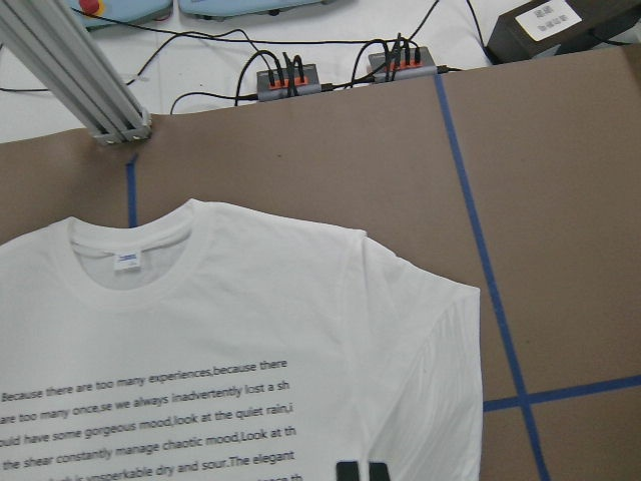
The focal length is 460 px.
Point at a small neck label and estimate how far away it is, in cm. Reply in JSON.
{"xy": [125, 261], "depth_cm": 53.8}
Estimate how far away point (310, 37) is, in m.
0.752
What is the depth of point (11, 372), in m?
0.506
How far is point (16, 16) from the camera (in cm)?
39.2
